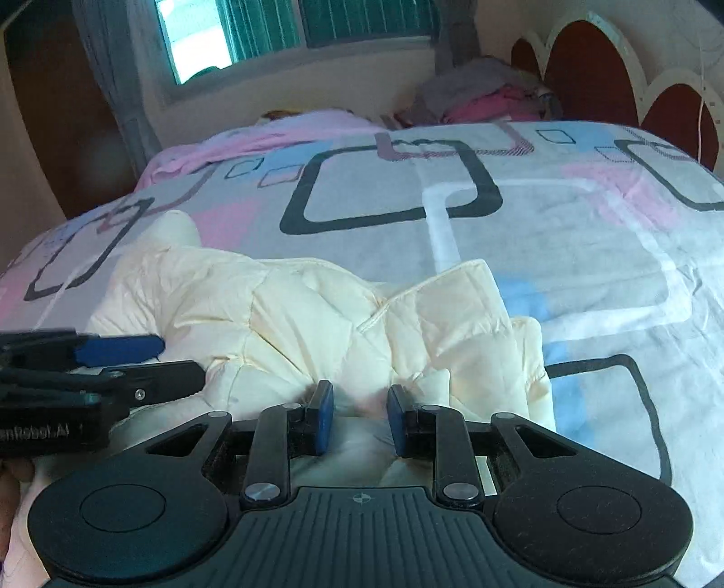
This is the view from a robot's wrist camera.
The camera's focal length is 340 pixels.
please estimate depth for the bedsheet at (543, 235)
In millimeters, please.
Roughly 288mm.
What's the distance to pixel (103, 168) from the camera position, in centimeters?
I'd say 151cm.
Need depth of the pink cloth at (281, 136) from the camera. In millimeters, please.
The camera is 686mm from the pink cloth at (281, 136).
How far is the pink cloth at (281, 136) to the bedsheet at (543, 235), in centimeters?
Close to 63cm.
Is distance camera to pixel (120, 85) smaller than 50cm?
No
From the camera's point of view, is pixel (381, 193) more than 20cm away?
Yes
